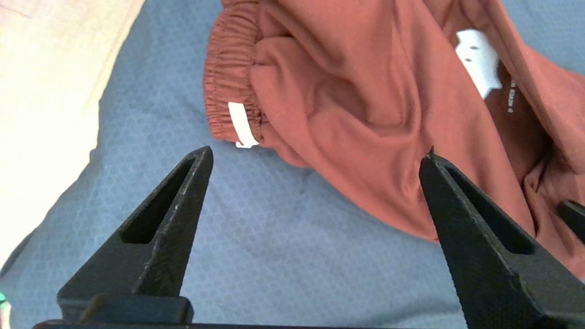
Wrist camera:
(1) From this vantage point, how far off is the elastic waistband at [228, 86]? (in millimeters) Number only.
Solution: 207
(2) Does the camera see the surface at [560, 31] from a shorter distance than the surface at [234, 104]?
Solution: No.
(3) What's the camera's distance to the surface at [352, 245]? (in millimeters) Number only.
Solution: 268
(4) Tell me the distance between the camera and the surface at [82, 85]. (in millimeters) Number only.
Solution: 790
